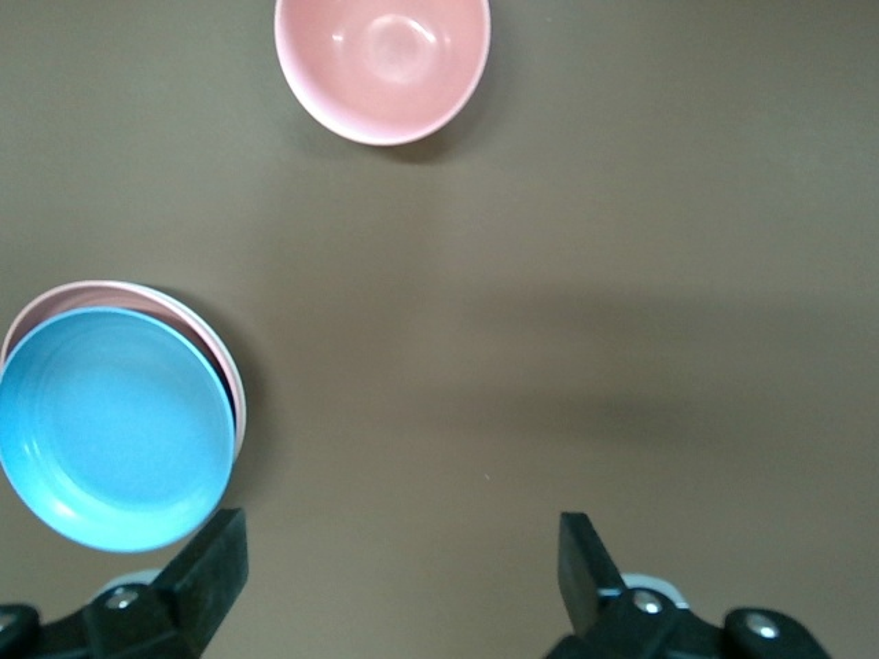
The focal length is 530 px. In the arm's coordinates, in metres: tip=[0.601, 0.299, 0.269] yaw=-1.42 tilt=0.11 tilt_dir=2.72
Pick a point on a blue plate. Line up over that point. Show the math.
Blue plate: at (117, 427)
Spot straight below the gripper: (446, 335)
Offset right in the image: about -0.272 m
Offset up in the image: about -0.075 m
Image right, in the arm's axes = (cos(yaw), sin(yaw)) = (cos(-1.42), sin(-1.42)) = (0.150, -0.989)
Image up, in the arm's axes = (-sin(yaw), cos(yaw)) = (0.989, 0.150)
Move = offset right * image right + offset up * image up = -0.272 * (0.150, -0.989) + (-0.075) * (0.989, 0.150) = (-0.115, 0.258) m
Target = tip + move = (0.601, 0.299) + (-0.115, 0.258) = (0.486, 0.557) m
Distance to move = sqrt((-0.115)^2 + 0.258^2) = 0.282 m
Lined up already (within 0.02 m)? 0.282 >= 0.02, so no
